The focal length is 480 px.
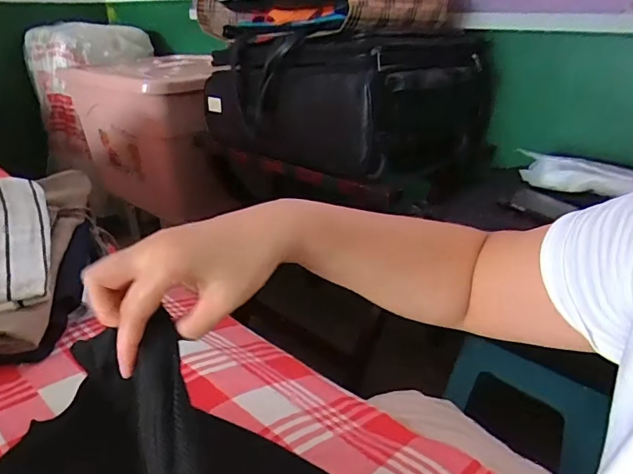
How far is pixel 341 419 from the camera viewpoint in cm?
51.2

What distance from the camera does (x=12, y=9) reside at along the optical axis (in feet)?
5.428

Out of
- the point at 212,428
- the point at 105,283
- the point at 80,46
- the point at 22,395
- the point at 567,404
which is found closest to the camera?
the point at 105,283

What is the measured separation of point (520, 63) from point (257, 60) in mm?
517

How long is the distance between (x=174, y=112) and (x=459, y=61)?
2.338ft

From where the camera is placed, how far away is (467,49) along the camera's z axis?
0.953 m

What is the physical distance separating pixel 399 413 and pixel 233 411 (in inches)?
8.49

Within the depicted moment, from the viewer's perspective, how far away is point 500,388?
0.936 m

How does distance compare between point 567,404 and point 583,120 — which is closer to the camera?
point 567,404

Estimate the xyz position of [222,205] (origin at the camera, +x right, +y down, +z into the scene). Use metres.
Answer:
(-0.240, -0.080, 1.216)

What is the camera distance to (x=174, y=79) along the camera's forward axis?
121.6 centimetres

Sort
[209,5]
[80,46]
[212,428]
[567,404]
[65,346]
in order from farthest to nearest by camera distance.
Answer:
[80,46], [209,5], [567,404], [65,346], [212,428]

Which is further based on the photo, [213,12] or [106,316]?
[213,12]

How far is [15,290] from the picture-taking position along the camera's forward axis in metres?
0.568

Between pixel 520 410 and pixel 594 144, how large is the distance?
53.3 centimetres

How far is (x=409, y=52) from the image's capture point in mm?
815

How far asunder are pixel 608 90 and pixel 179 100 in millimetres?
944

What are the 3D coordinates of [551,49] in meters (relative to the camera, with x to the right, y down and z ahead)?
(0.444, -0.356, 0.916)

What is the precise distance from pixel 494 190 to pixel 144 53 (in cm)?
149.0

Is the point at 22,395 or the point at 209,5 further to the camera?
the point at 209,5

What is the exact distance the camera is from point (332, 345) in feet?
3.690

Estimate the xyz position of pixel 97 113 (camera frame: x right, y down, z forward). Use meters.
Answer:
(-0.644, -0.364, 1.408)

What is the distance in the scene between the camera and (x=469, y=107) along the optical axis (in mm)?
958
